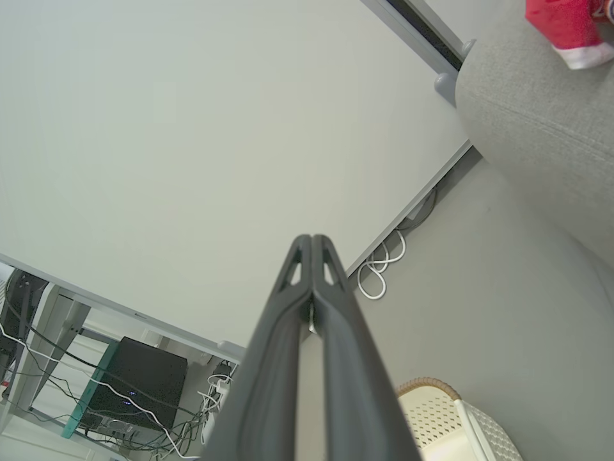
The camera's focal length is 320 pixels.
closer to viewer point (180, 438) vs point (511, 380): point (511, 380)
point (138, 186) farther than point (577, 56) by (inches): 21.1
estimated depth of point (369, 79) (inches): 25.5
deeper of point (47, 337) and point (311, 105): point (47, 337)
distance between point (180, 438) and point (511, 380) (inches): 66.4
measured distance point (311, 105) to point (47, 337) (inches): 49.4
